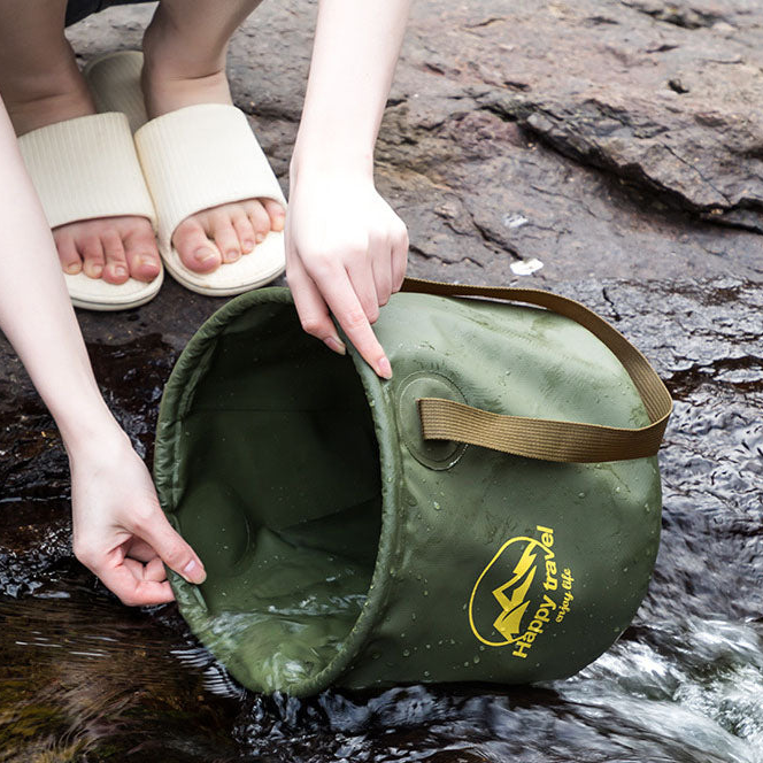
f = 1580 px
the padded bucket rim edge at [387, 491] size along longest axis: 24.1 cm
the white slipper at [194, 172] real width: 10.3 cm
more distant: the white slipper at [194, 172] or the brown webbing handle at [549, 430]: the white slipper
width of the green collapsible bucket at [411, 492]: 32.2 cm
